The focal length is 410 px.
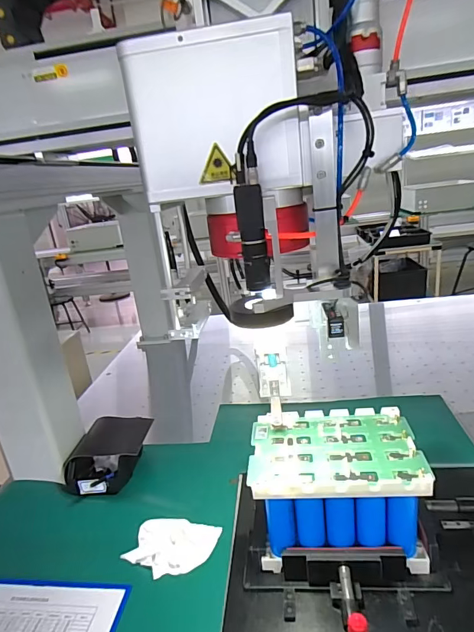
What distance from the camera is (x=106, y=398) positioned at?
135.5 centimetres

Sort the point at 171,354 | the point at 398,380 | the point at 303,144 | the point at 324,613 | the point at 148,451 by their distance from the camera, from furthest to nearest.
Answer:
the point at 171,354 > the point at 398,380 > the point at 148,451 > the point at 324,613 > the point at 303,144

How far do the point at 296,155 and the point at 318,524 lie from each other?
19.63 inches

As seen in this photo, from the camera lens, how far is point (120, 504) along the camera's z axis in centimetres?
77.7

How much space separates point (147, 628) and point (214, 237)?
552 millimetres

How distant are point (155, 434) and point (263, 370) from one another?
112.1 cm

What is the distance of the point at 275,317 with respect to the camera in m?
0.471

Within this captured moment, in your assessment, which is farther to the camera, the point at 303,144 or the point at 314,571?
the point at 314,571

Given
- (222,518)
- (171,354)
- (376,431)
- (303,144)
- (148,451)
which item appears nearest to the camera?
(303,144)

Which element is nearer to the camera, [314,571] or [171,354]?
[314,571]

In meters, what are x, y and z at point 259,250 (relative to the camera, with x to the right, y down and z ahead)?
(0.025, -0.072, 0.451)

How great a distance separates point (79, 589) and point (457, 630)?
1.728ft

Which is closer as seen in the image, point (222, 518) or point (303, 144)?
point (303, 144)

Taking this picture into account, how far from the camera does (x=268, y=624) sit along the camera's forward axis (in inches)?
21.33

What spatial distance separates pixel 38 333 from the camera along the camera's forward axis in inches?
30.68

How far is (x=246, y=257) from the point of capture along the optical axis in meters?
0.454

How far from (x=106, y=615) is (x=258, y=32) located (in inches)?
30.02

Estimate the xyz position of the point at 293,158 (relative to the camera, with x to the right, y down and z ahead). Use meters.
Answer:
(0.064, -0.177, 0.461)

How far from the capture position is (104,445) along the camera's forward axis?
870mm

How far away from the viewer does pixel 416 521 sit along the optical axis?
1.844 feet

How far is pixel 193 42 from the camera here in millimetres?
432

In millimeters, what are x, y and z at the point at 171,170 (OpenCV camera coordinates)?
(-79, -175, 493)

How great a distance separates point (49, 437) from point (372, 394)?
76.5 cm
